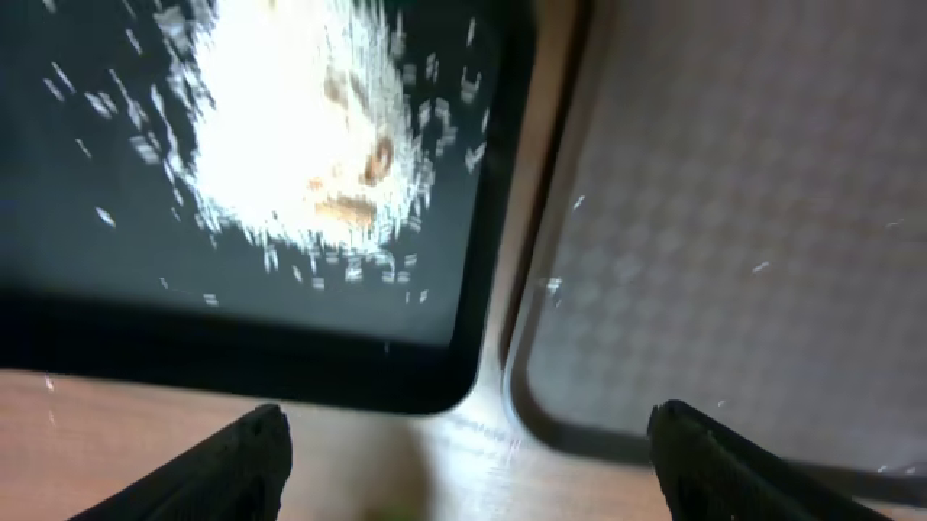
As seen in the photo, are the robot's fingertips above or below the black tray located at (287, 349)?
below
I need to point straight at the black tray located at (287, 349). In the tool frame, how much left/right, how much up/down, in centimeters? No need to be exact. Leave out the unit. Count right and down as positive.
-9, 7
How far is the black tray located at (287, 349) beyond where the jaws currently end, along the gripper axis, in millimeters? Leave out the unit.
123
